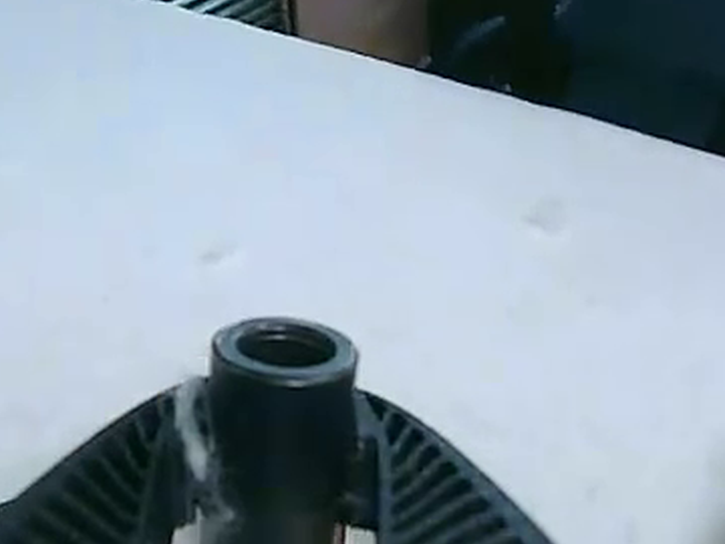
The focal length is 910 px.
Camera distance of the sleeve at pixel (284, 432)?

Roughly 114 millimeters.

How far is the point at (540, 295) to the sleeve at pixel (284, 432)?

Roughly 234 millimeters.

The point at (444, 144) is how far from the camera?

Roughly 409 millimeters.

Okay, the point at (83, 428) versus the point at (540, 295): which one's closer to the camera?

The point at (83, 428).

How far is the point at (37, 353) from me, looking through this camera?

Roughly 291 millimeters.

